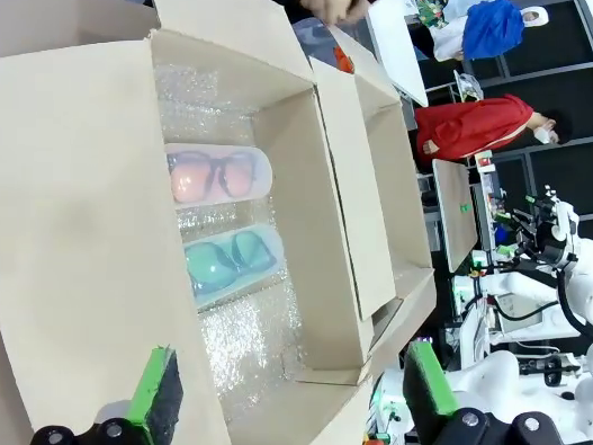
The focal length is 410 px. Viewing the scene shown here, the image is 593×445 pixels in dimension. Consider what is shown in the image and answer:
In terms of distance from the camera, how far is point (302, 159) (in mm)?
493

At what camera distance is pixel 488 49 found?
88.30 inches

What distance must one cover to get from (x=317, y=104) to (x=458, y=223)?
6.926 feet

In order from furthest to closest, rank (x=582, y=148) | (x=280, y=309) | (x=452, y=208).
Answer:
(x=582, y=148), (x=452, y=208), (x=280, y=309)

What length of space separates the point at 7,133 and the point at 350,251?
0.397 metres

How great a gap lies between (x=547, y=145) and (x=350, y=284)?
15.314 ft

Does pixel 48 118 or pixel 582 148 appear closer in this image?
pixel 48 118

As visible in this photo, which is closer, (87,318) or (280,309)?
(87,318)

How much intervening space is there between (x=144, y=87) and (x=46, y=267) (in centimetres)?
13.1

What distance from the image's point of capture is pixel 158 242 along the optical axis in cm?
23.8

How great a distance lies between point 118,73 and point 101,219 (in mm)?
96

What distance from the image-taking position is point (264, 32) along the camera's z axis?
1.280ft

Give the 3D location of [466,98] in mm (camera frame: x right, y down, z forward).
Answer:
(1811, -1332, 3969)

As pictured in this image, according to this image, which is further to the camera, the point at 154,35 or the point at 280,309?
the point at 280,309

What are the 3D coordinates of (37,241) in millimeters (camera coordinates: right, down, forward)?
(-136, 9, 185)

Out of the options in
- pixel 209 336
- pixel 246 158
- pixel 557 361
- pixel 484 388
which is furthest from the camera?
pixel 557 361

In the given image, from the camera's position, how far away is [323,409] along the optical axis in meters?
0.401

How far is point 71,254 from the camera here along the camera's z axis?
0.197 m

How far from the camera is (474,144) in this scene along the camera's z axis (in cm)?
213.4

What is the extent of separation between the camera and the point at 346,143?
528 mm

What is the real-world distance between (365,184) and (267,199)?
0.142m

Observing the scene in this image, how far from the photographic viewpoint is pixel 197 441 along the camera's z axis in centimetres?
23.2

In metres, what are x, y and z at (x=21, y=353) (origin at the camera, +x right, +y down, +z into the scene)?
(-0.139, 0.065, 0.166)
